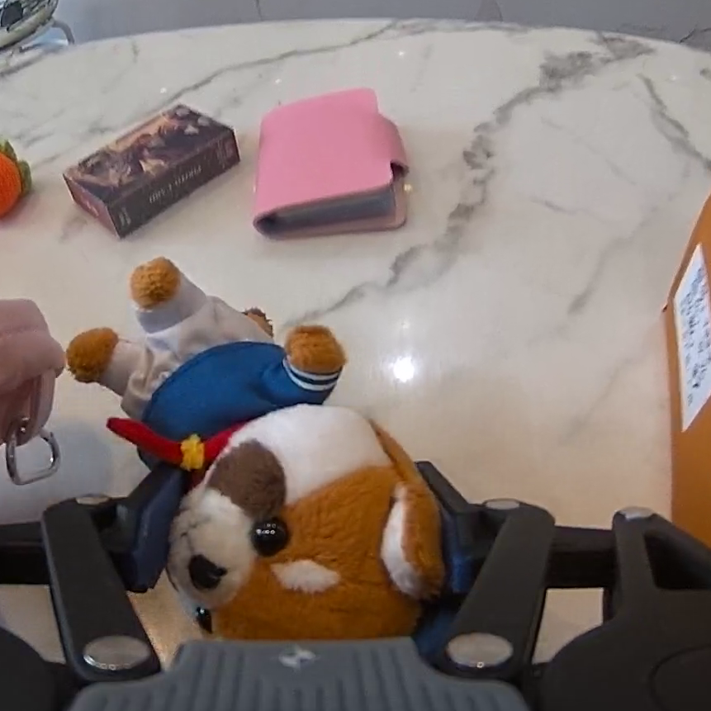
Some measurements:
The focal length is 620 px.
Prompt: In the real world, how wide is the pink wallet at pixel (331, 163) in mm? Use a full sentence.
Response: The pink wallet at pixel (331, 163) is roughly 77 mm across.

